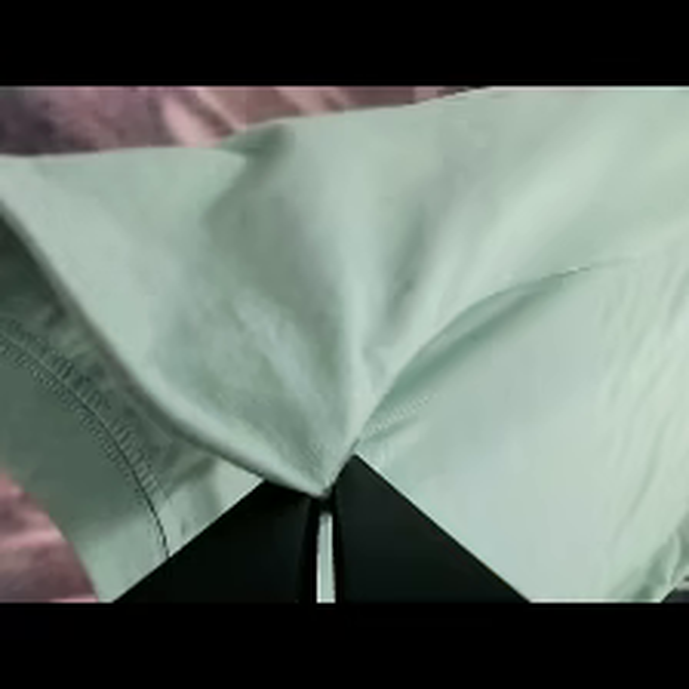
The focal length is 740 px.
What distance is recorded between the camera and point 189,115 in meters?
0.219

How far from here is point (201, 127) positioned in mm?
222

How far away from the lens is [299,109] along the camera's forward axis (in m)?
0.242

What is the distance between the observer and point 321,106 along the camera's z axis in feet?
0.809

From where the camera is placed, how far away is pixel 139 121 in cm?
21.0

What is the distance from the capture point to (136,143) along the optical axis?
0.211 m
